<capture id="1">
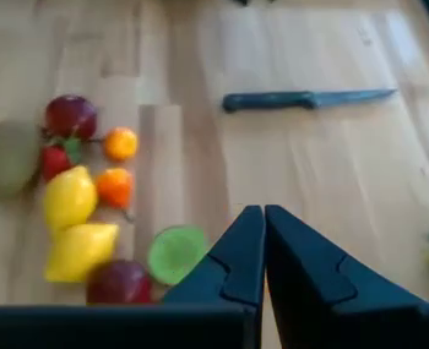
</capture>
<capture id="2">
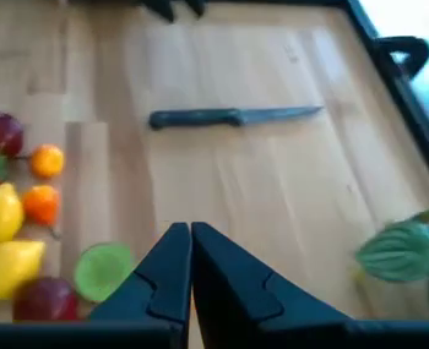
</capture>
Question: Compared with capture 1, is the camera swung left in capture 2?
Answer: no

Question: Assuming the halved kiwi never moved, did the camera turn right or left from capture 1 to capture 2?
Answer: right

